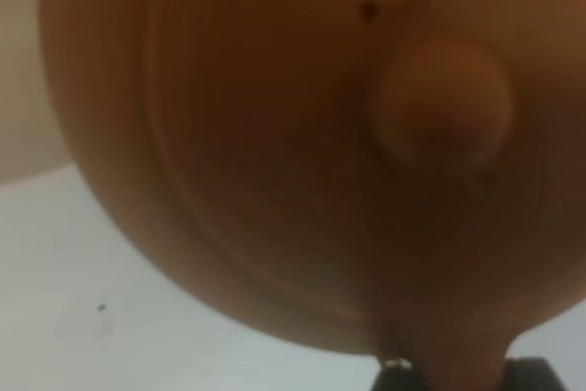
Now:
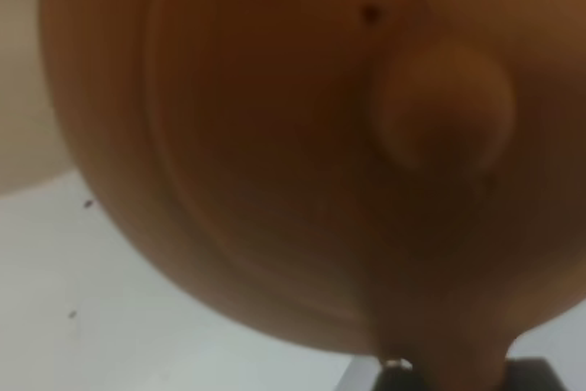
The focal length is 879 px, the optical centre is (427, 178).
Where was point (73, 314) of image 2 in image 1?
[99, 310]
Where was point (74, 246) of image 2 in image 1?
[98, 236]
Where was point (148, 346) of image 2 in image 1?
[183, 340]
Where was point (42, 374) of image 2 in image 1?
[74, 366]
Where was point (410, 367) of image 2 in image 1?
on the gripper
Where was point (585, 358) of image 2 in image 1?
out of view
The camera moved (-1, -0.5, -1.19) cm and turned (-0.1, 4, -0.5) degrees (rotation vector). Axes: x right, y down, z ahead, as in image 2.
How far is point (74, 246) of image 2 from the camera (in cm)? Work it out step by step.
In image 1: (98, 236)
Lens distortion: small
With the camera's turn undone = (98, 236) rotated by (0.1, -4, 0.5) degrees = (26, 233)
Parallax in x = 26 − 74 = -48 px
Pixels from centre = 26 − 427 = -401 px
Depth = (focal length × move right − pixels from centre × move ahead) / parallax = (879 × (-1) − (-401) × (-1.19)) / (-48) = (-879 − 477.19) / (-48) = -1356.19 / (-48) = 28.3 cm
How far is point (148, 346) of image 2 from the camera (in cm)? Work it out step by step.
In image 1: (183, 340)
Lens distortion: small
With the camera's turn undone = (183, 340) rotated by (0.1, -4, 0.5) degrees = (114, 340)
Parallax in x = 114 − 148 = -34 px
Pixels from centre = 114 − 427 = -313 px
Depth = (focal length × move right − pixels from centre × move ahead) / parallax = (879 × (-1) − (-313) × (-1.19)) / (-34) = (-879 − 372.47) / (-34) = -1251.47 / (-34) = 36.8 cm
